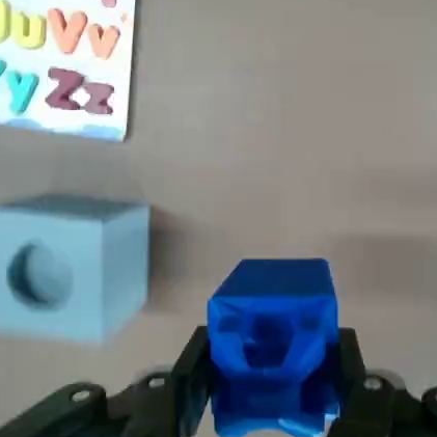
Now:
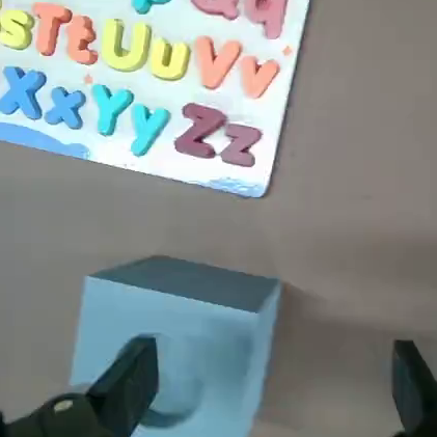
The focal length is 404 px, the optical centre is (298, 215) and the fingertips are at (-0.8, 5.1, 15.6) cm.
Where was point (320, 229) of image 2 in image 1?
[174, 162]
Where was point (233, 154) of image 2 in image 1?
[94, 106]
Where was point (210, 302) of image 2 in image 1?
[67, 218]
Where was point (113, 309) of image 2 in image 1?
out of view
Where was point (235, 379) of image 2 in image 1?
[94, 270]
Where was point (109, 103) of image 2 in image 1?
out of view
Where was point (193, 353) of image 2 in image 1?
[62, 256]
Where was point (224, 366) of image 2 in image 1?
[85, 262]
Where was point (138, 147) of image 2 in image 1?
[16, 107]
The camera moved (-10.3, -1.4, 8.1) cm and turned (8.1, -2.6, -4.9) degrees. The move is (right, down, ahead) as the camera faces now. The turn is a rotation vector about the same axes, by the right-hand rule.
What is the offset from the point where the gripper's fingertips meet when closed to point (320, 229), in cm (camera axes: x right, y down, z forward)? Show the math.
Match in image 1: (174, 162)
Lens distortion: small
Without the rotation = (174, 162) rotated by (-8.1, 2.6, 4.9) degrees = (197, 210)
Disparity in x = 197 − 320 = -123 px
Pixels from centre = 197 − 298 = -101 px
Depth = (focal length × move right − pixels from centre × move ahead) / disparity = (404 × (-10.3) − (-101) × 8.1) / (-123) = (-4161.2 − (-818.1)) / (-123) = -3343.1 / (-123) = 27.2 cm
Right of the camera = (x − centre x) × depth / focal length = (320 − 298) × 27.2 / 404 = 1.5 cm
Down from the camera = (y − centre y) × depth / focal length = (229 − 215) × 27.2 / 404 = 0.9 cm
From the fingertips = (right, down, depth) − fingertips = (1.5, 0.9, 27.2) − (-0.8, 5.1, 15.6) = (2.3, -4.2, 11.6) cm
Between the fingers? no
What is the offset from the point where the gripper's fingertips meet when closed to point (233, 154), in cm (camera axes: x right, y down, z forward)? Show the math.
Match in image 1: (94, 106)
Lens distortion: small
Without the rotation = (94, 106) rotated by (-8.1, 2.6, 4.9) degrees = (129, 152)
Disparity in x = 129 − 233 = -104 px
Pixels from centre = 129 − 298 = -169 px
Depth = (focal length × move right − pixels from centre × move ahead) / disparity = (404 × (-10.3) − (-169) × 8.1) / (-104) = (-4161.2 − (-1368.9)) / (-104) = -2792.3 / (-104) = 26.8 cm
Right of the camera = (x − centre x) × depth / focal length = (233 − 298) × 26.8 / 404 = -4.3 cm
Down from the camera = (y − centre y) × depth / focal length = (154 − 215) × 26.8 / 404 = -4.0 cm
From the fingertips = (right, down, depth) − fingertips = (-4.3, -4.0, 26.8) − (-0.8, 5.1, 15.6) = (-3.5, -9.1, 11.2) cm
Between the fingers? no
